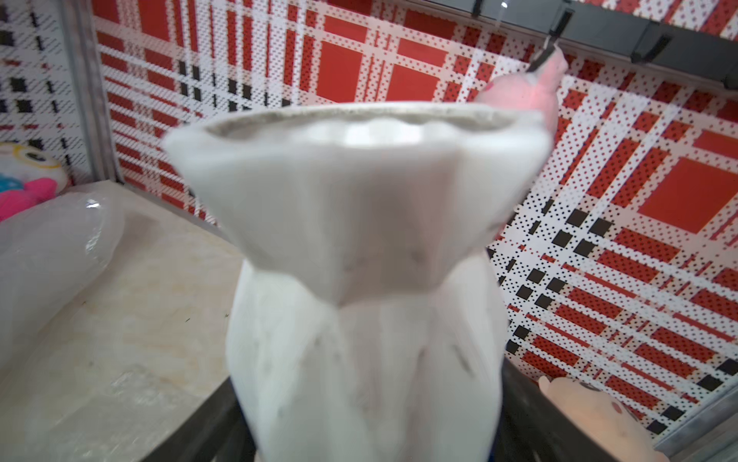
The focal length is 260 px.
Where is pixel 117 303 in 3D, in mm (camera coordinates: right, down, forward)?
(-362, 101, 367)

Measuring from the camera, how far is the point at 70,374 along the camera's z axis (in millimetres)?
284

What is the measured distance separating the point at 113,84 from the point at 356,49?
21.98 inches

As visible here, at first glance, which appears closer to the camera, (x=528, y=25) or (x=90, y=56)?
(x=528, y=25)

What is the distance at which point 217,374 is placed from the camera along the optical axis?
1.075 feet

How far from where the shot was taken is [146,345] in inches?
13.04

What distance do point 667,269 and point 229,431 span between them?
515 mm

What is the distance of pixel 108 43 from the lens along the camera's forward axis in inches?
20.24

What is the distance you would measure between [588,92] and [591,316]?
12.02 inches

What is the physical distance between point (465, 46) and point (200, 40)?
0.445 m

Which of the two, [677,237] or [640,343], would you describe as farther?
[640,343]

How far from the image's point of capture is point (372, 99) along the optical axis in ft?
1.297

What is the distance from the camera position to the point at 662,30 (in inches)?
9.19

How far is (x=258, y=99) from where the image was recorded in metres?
0.458

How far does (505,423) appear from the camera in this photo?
77 mm

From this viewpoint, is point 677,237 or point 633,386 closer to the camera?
point 677,237

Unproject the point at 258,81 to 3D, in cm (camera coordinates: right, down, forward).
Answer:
(-19.4, -23.4, 44.5)

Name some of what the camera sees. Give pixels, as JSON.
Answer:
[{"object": "vase", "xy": [367, 223]}]
